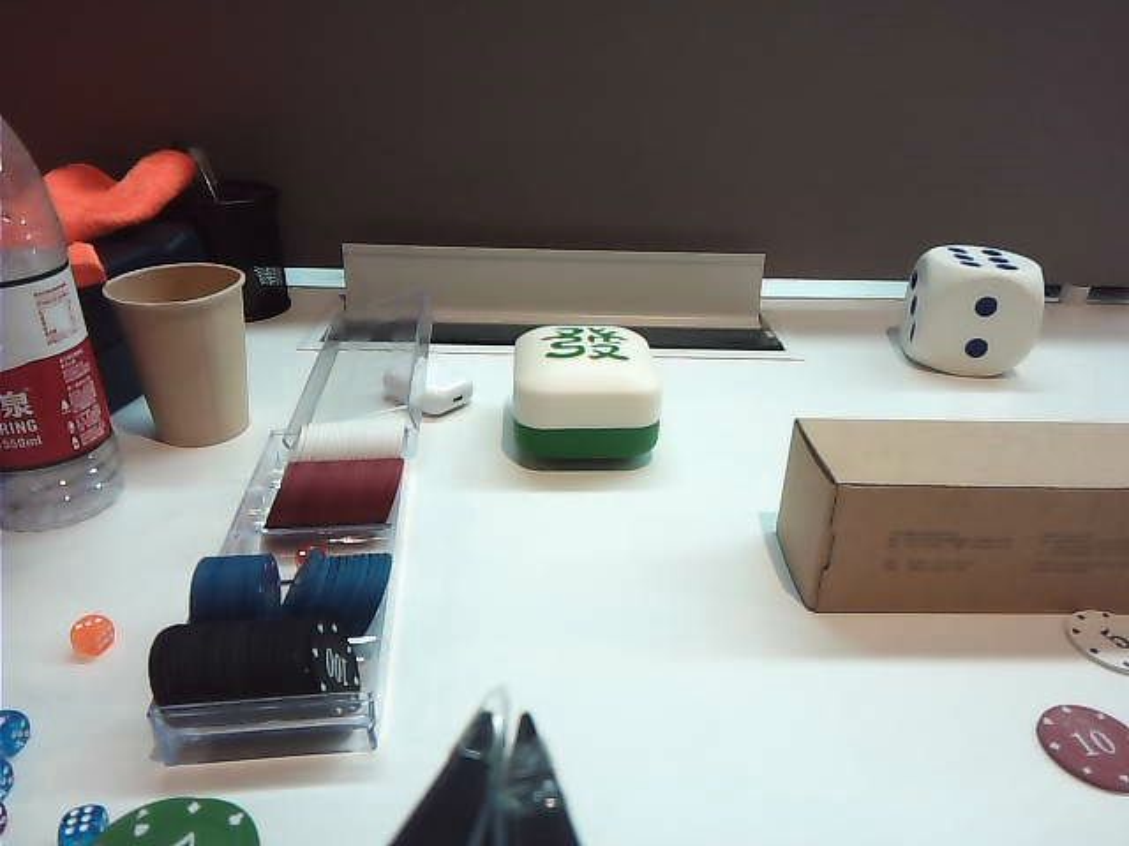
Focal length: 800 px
Which is at a greater distance from the camera, the bottle or the red chip at (1085, 746)?
Answer:
The bottle
What distance separates the box from the camera? In inches, please.
Answer:
13 in
Report the longest visible dimension of the paper cup. In inches, please.
Answer:
4 in
hey which is further back, the white chip at (1103, 640) or the paper cup
Answer:
The paper cup
What's the depth to the white-and-green case? In inches, please.
Answer:
18 in
